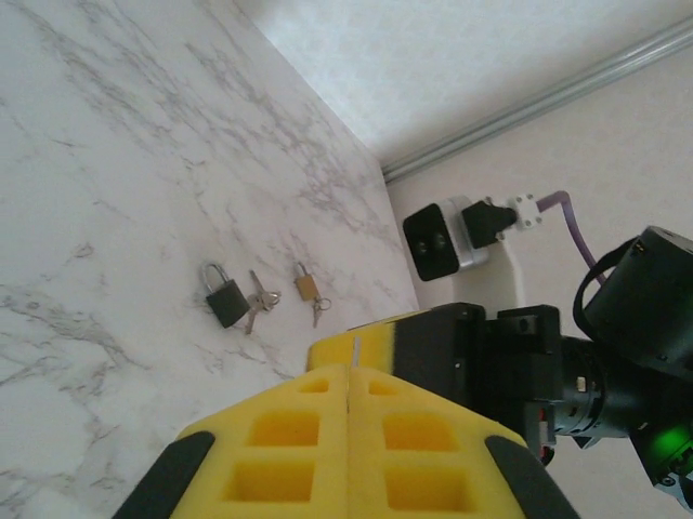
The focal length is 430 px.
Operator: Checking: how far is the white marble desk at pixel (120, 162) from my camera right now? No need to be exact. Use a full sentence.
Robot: From where the picture was taken, the white marble desk at pixel (120, 162) is about 29 cm away.
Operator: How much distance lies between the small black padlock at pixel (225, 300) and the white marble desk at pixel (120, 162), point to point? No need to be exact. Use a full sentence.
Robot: The white marble desk at pixel (120, 162) lies at a distance from the small black padlock at pixel (225, 300) of about 12 cm.
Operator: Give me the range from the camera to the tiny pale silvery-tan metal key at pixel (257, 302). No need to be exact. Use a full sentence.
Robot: The distance between the lens and the tiny pale silvery-tan metal key at pixel (257, 302) is 37 cm.
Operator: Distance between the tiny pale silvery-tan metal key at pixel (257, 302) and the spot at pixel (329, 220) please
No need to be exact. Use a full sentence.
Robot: In the real scene, the tiny pale silvery-tan metal key at pixel (257, 302) and the spot at pixel (329, 220) are separated by 23 cm, point to point.
